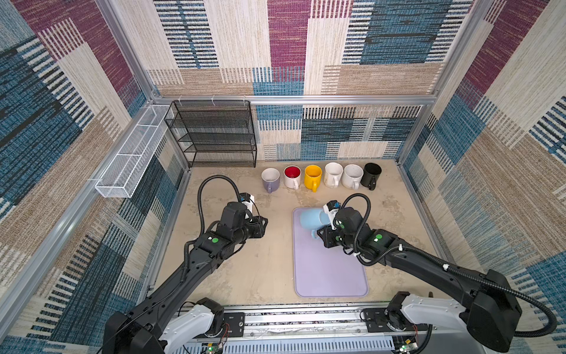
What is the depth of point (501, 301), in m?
0.448
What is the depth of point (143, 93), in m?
0.915
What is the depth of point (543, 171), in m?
0.572
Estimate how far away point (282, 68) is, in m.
0.879
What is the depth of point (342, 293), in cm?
80.8
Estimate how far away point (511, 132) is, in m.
0.651
